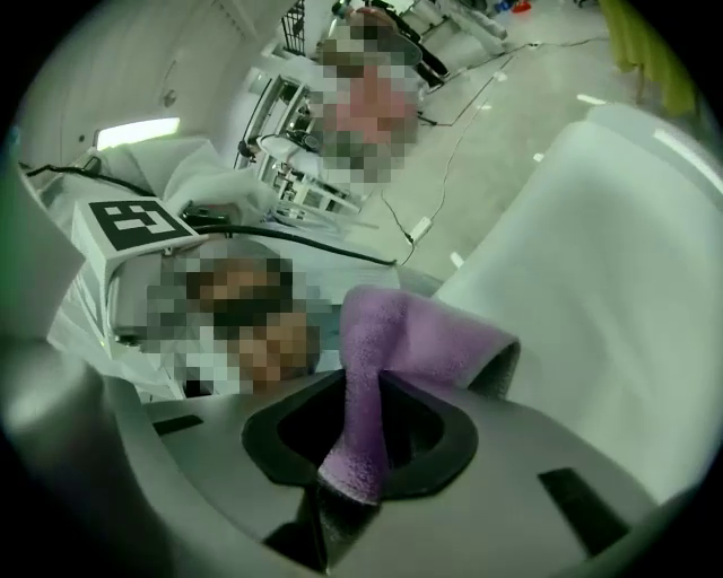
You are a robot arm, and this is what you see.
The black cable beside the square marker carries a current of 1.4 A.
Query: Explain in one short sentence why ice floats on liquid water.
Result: Ice floats because it is less dense than liquid water.
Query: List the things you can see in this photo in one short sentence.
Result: I can see a purple cloth, a black-and-white square marker, cables, a power strip, a pale floor and some yellow fabric.
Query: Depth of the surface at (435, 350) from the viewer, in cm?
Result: Roughly 10.0 cm.
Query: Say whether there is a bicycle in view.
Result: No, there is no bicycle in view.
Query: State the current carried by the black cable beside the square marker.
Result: 1.4 A
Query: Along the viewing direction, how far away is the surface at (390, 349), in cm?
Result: I'd say 10.3 cm.
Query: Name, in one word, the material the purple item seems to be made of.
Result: Fabric
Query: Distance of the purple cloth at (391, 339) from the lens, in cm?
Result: The depth is 10.4 cm.
